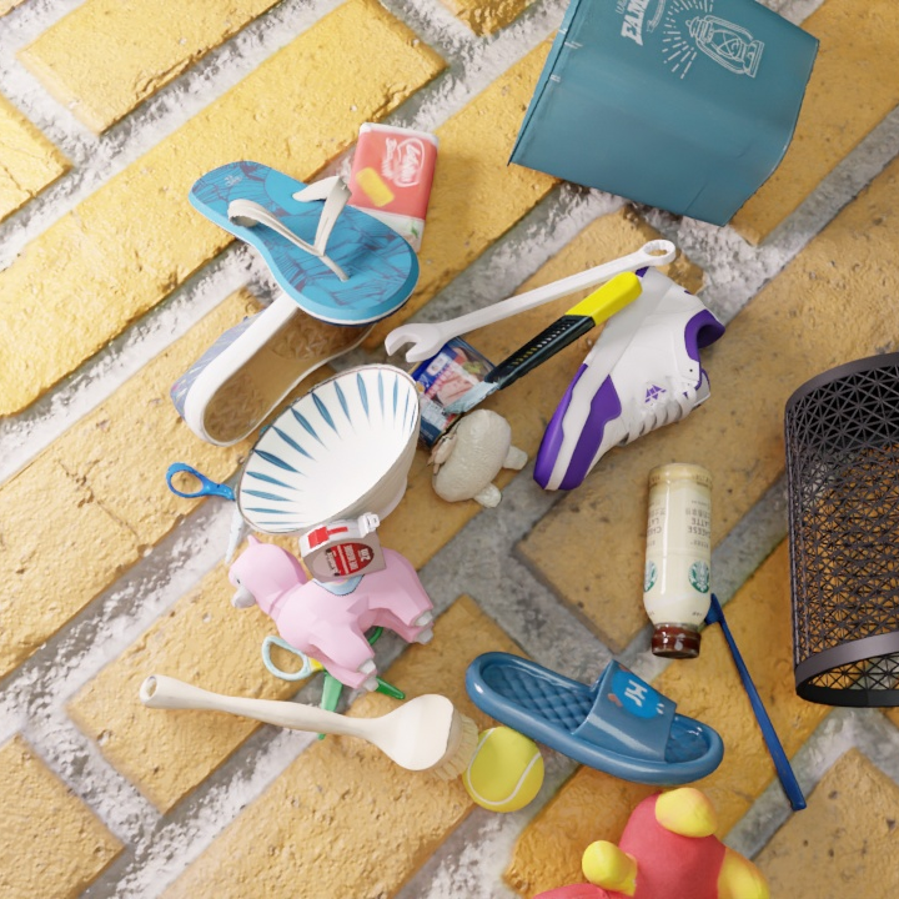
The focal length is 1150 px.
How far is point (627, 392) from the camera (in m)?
0.96
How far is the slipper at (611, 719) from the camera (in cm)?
90.8
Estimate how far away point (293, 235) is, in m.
0.94
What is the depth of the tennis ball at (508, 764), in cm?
90.4
